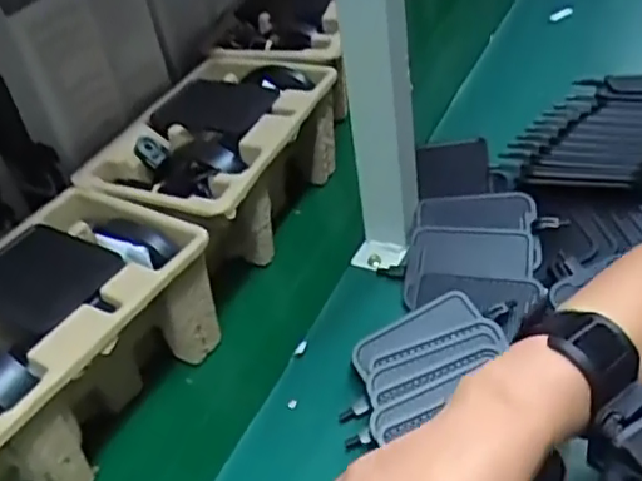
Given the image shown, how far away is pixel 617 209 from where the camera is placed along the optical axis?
573 millimetres

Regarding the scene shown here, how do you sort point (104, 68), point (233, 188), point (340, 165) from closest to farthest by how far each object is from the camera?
point (233, 188)
point (104, 68)
point (340, 165)

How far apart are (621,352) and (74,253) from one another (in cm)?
37.1

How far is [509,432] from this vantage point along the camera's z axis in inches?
11.85

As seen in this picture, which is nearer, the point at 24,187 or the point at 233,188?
the point at 233,188

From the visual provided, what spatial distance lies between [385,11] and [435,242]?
0.615 feet

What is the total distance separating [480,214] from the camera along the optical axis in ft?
1.941

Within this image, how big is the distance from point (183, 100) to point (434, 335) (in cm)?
32.0

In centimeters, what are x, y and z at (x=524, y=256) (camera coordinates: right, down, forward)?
(16.1, 1.2, 56.2)

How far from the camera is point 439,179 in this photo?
2.018 ft

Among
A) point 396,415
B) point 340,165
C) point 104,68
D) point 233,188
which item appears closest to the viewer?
point 396,415

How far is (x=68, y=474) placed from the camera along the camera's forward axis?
0.469m

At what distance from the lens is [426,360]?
0.495 metres

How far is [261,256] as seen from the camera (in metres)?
0.628

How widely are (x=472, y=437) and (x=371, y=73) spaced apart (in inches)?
12.19

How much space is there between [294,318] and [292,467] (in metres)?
0.218

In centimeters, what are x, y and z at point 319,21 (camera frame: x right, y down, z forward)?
(-0.2, -23.1, 75.9)

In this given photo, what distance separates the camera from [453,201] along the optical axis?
0.610 metres

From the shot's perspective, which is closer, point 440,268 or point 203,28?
point 440,268

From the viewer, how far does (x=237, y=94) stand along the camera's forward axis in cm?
66.1

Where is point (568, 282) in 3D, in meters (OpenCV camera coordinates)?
(0.181, 0.031, 0.519)

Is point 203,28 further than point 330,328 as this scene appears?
Yes

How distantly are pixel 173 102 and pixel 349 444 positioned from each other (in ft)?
1.155
